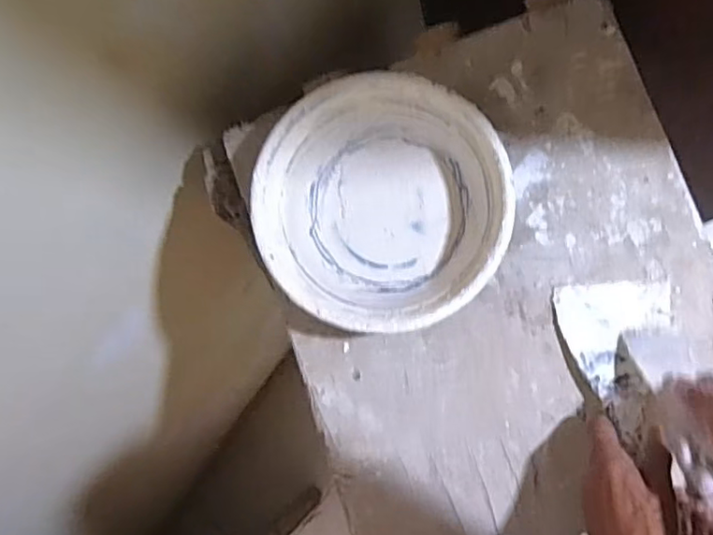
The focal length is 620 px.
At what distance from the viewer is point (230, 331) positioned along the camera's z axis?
58.73 inches

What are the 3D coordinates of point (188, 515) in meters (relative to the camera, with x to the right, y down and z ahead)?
(-0.397, 0.597, 1.559)

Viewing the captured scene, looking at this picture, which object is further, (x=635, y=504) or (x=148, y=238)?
(x=148, y=238)

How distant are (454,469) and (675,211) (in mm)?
286

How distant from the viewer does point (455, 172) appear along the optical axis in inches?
20.80

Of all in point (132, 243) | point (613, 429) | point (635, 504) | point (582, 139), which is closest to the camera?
point (635, 504)

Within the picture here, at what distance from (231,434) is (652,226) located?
1.277 metres

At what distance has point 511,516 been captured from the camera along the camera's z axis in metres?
0.506

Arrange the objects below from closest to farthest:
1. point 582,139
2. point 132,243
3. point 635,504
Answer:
1. point 635,504
2. point 582,139
3. point 132,243

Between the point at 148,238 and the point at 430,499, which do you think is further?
the point at 148,238

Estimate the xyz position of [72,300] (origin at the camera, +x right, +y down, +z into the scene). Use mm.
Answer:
(-292, 33, 680)

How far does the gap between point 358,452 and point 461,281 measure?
174 millimetres

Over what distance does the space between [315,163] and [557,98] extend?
22.0 centimetres

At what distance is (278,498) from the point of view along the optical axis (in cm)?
159.5

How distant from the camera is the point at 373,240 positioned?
1.763ft

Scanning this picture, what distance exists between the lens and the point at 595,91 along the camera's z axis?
52.0cm

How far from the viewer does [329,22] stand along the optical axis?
2.206ft

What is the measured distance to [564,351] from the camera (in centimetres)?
50.0

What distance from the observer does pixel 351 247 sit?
0.539 m

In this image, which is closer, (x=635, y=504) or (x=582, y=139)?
(x=635, y=504)

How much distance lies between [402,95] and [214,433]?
1243 mm

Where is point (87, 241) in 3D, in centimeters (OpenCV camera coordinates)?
(-26.5, -2.7, 65.0)

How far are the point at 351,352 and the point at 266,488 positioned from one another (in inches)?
46.33
